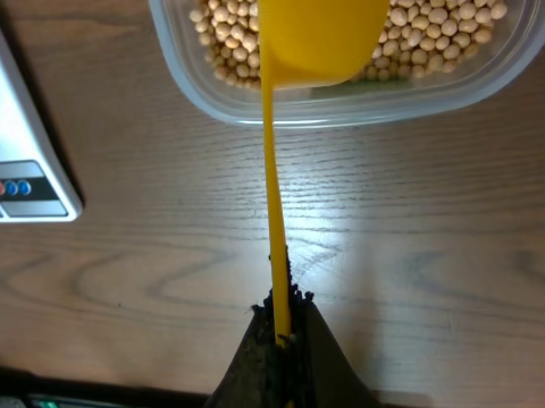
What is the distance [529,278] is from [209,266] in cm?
25.0

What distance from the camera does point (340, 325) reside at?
327 mm

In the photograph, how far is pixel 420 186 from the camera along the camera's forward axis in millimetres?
248

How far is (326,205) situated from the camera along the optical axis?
27.2cm

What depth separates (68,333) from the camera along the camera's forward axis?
0.426 m

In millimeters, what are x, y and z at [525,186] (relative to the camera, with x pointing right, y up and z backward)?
(162, 11, -233)

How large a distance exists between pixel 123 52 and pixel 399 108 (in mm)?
191

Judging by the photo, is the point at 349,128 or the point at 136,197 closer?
the point at 349,128

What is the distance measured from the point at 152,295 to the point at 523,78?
343 mm

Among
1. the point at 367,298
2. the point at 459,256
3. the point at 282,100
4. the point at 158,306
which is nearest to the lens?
the point at 282,100

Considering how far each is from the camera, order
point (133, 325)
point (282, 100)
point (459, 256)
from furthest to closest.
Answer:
point (133, 325), point (459, 256), point (282, 100)

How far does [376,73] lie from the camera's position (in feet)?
0.578

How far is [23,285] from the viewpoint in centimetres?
40.1

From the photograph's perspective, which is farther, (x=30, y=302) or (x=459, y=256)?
(x=30, y=302)

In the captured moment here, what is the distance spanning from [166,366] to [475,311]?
1.056 ft

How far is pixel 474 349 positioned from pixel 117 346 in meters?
0.364

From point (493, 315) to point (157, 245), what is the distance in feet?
0.929

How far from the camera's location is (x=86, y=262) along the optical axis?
359 mm

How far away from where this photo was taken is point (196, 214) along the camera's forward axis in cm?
30.2

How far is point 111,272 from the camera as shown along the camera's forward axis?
0.359 meters

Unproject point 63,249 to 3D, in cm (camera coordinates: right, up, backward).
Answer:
(-20.4, -4.5, -35.9)

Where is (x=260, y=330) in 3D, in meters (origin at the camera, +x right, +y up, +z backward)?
(-0.002, -0.026, -0.077)
